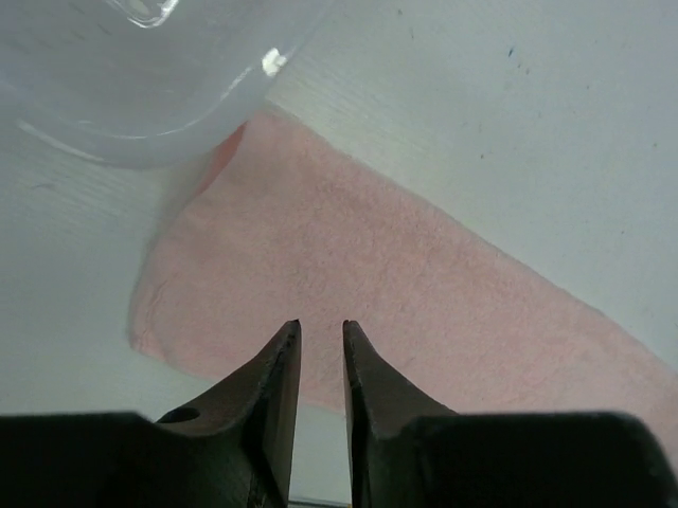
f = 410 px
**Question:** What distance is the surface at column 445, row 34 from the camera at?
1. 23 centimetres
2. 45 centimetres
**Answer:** 1

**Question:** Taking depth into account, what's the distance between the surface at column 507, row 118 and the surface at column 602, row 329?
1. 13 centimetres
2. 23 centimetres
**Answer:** 2

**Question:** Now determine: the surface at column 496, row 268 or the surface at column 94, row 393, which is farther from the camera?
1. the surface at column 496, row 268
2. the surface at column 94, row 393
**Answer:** 1

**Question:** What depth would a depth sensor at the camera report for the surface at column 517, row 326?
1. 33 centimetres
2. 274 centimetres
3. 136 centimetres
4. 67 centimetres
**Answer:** 1

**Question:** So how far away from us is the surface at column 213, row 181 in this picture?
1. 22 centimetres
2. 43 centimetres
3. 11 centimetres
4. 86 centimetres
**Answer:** 1

